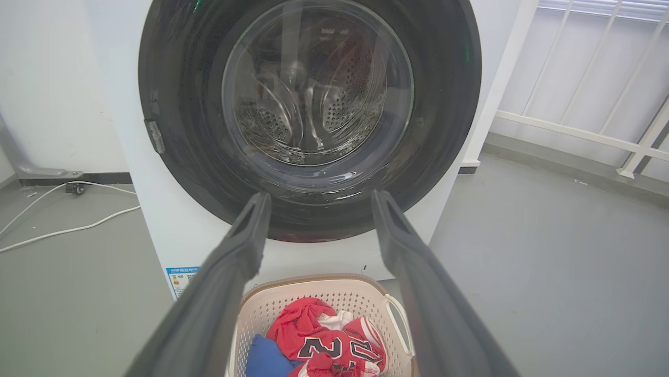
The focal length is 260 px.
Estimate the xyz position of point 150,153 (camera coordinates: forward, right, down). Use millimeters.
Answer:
(386, -276, -43)

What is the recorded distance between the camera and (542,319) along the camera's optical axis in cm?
64.9

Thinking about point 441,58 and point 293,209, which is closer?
point 441,58

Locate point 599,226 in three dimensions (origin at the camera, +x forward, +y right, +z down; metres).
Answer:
(1.008, 1.102, 0.188)

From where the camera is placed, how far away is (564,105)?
148.2 centimetres

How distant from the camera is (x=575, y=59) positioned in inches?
53.69

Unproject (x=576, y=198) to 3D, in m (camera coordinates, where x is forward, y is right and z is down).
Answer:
(1.185, 1.171, 0.083)

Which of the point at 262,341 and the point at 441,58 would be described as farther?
the point at 262,341

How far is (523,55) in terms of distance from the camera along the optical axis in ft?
4.92

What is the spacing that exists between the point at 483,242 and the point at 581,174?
104.9 cm

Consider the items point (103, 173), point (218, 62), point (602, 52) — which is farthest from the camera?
point (602, 52)

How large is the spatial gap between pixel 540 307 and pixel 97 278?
1.18 m

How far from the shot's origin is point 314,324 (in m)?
0.50

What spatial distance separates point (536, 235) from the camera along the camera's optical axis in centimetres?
94.1

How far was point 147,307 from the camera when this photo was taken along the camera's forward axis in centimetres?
58.7

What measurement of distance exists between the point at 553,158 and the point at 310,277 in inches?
68.08

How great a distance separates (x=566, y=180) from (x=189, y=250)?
5.767 ft

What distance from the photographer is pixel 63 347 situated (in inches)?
19.40

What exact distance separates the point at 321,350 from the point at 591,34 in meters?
1.95

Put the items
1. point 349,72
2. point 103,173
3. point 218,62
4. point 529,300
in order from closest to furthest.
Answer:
point 218,62, point 349,72, point 529,300, point 103,173

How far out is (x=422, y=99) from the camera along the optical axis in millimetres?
404

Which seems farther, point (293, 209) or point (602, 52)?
point (602, 52)

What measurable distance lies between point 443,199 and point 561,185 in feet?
3.91
